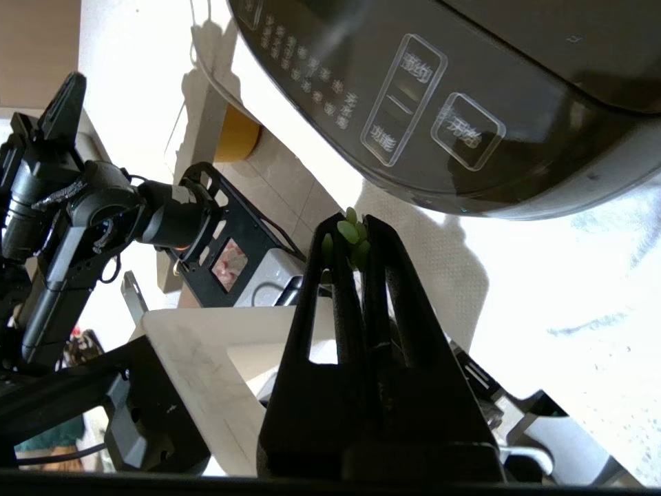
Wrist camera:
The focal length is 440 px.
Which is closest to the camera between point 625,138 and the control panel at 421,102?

point 625,138

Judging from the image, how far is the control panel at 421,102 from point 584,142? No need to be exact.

2 inches

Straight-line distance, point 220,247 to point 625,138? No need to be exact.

19 inches

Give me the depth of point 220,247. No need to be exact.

22 inches

